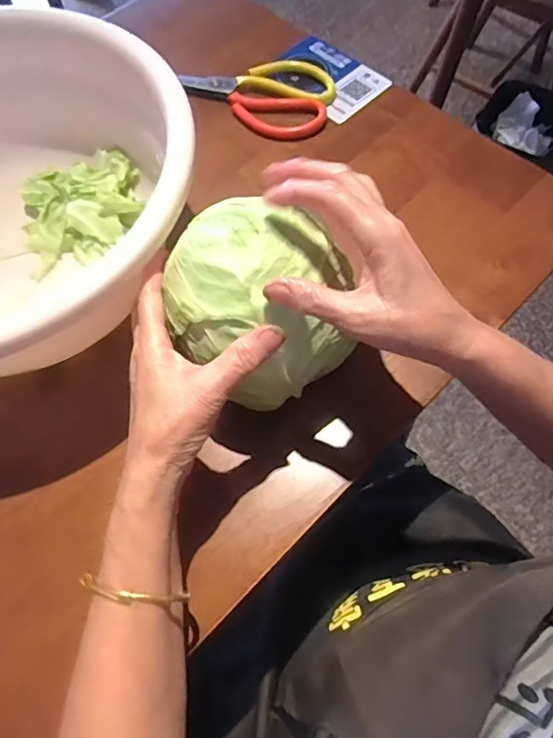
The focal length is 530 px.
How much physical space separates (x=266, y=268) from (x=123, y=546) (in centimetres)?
18.3

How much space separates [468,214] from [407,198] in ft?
0.193

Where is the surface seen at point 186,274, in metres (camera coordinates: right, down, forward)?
(-0.058, -0.061, 0.339)

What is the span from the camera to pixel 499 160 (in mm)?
526

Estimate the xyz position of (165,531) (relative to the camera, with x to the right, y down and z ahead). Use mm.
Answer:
(-66, 97, 314)

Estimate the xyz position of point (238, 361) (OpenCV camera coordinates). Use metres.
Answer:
(-0.023, -0.005, 0.315)

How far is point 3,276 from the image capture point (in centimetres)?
48.6

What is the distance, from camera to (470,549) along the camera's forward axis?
1.777ft

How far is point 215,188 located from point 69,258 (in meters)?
0.154

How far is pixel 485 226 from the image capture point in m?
0.485

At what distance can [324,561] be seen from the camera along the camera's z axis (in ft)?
1.860

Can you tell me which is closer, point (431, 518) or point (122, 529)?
point (122, 529)

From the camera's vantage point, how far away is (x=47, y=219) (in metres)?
0.495

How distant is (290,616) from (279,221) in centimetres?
40.2

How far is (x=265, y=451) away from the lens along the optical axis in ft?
1.348

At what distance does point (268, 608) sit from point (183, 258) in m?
0.374

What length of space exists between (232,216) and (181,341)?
0.089 m

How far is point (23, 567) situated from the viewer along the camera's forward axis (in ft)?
1.248

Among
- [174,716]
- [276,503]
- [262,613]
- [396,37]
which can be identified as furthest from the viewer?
[396,37]

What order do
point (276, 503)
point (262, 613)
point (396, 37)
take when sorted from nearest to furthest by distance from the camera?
1. point (276, 503)
2. point (262, 613)
3. point (396, 37)

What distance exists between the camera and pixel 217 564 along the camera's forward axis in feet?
1.217

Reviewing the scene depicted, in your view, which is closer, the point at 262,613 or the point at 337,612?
the point at 337,612

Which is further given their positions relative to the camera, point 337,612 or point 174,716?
point 337,612
